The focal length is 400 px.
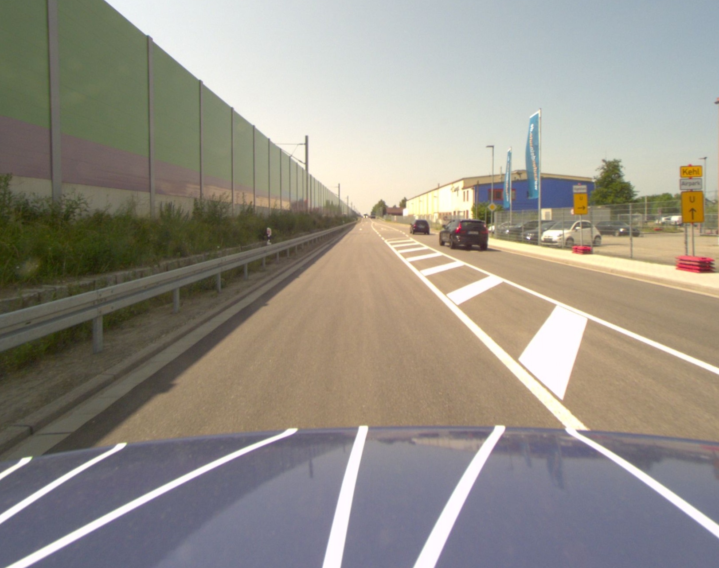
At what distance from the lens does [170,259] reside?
34.0ft

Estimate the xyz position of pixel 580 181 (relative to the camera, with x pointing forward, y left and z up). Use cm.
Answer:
(5764, -3267, 1522)

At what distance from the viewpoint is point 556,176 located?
64.7 m

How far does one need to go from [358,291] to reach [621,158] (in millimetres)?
59203

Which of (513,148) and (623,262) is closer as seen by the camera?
(623,262)

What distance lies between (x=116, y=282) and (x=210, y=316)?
6.35ft

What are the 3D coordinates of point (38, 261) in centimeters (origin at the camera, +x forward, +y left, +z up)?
(648, 511, 38)

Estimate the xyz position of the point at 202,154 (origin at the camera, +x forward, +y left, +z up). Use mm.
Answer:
(15029, 6048, 4997)

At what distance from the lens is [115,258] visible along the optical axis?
8034 millimetres

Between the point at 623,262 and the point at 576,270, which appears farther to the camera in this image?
the point at 623,262

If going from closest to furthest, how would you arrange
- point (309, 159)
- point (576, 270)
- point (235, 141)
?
point (576, 270)
point (235, 141)
point (309, 159)

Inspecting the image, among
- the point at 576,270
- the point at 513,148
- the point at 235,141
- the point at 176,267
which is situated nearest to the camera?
the point at 176,267

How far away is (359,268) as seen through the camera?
45.0ft

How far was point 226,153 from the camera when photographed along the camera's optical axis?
17.7 m

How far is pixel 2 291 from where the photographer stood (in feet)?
18.8

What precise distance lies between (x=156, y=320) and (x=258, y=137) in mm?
18296

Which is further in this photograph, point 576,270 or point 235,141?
point 235,141

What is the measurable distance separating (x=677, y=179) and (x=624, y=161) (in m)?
52.2

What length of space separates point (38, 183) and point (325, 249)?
52.9ft

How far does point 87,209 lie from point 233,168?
10334mm

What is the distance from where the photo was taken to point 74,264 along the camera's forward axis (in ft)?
23.3

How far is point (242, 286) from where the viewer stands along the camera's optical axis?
1051 centimetres

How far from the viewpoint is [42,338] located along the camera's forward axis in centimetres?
405
